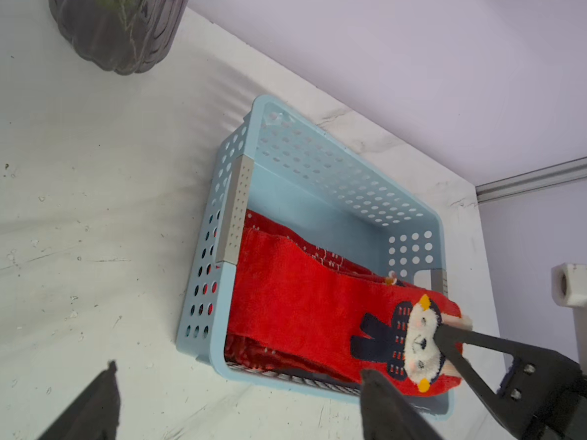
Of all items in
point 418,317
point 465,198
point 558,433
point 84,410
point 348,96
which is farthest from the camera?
point 465,198

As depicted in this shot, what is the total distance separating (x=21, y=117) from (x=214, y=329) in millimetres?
204

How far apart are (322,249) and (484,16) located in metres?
0.315

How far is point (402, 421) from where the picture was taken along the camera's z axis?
0.269 ft

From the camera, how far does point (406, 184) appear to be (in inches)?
23.38

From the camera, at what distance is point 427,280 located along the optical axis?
0.449 m

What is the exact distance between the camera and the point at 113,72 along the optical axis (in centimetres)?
27.4

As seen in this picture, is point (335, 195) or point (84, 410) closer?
point (84, 410)

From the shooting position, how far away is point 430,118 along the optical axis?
58.5cm

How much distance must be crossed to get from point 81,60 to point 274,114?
17.2 centimetres

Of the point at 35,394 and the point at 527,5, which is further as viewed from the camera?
the point at 527,5

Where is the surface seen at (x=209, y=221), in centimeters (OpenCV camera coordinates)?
(-7.6, 0.1, 29.1)

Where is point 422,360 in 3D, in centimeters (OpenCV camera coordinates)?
(11.2, 11.8, 32.7)

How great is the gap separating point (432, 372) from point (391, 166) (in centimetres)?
32.2

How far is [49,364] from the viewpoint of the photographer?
0.208m

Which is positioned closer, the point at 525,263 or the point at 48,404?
the point at 48,404

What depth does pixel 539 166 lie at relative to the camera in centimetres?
75.0

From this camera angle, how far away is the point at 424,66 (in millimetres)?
479

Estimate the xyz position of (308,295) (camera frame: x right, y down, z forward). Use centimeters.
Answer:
(1.1, 6.5, 32.1)

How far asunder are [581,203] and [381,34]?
0.550 meters

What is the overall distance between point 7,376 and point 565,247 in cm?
87.1

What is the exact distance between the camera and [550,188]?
755 millimetres

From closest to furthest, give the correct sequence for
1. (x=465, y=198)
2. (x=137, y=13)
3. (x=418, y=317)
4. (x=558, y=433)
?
(x=137, y=13)
(x=558, y=433)
(x=418, y=317)
(x=465, y=198)
